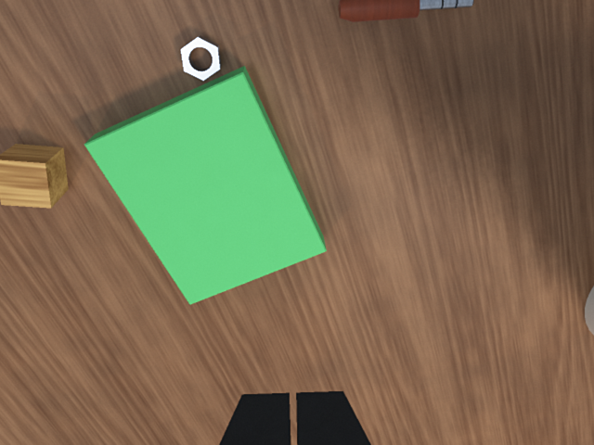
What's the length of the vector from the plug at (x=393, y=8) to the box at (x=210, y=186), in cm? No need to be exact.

14 centimeters

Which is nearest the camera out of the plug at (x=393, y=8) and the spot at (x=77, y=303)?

the plug at (x=393, y=8)

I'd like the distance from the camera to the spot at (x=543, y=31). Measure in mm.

277 millimeters

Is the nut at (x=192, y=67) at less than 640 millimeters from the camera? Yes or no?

yes

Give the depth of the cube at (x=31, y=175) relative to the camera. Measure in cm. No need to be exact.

27 centimeters

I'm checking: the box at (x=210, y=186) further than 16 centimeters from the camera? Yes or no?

yes

